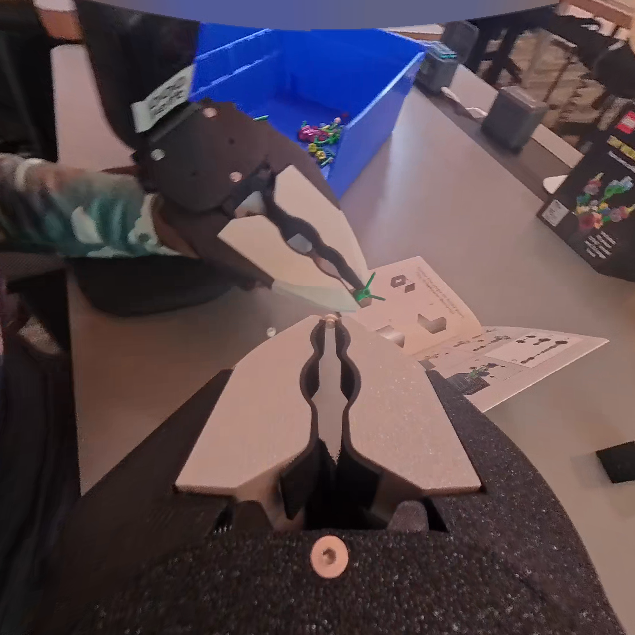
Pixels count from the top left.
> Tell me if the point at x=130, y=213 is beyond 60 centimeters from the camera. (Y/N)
N
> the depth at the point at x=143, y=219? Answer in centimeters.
Estimated at 22.9 centimeters.
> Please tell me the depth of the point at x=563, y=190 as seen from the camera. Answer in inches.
Depth: 14.8 inches.
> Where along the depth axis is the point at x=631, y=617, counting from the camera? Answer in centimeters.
Looks like 16.7 centimeters.
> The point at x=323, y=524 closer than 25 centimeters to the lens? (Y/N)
Y
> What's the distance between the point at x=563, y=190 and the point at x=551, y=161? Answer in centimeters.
Somewhere around 18.9 centimeters.
